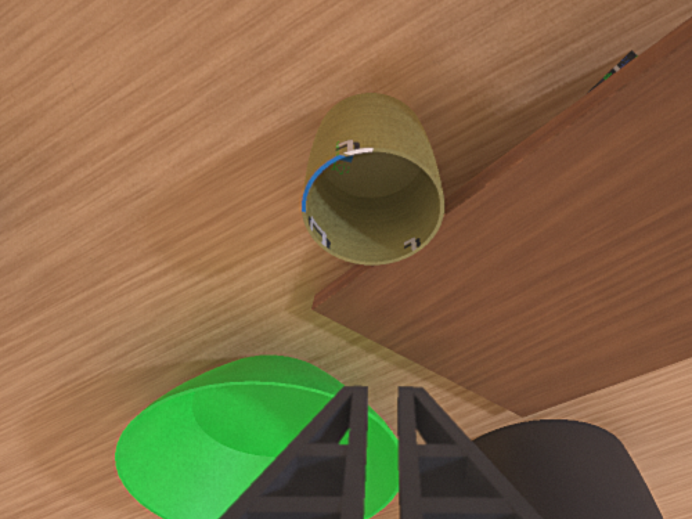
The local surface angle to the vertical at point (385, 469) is 33 degrees.
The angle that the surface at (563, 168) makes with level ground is 15 degrees.
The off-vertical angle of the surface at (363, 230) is 2 degrees.
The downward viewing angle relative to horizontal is 50 degrees.
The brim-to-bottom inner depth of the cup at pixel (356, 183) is 0.039 m.
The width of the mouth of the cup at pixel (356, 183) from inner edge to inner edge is 0.046 m.
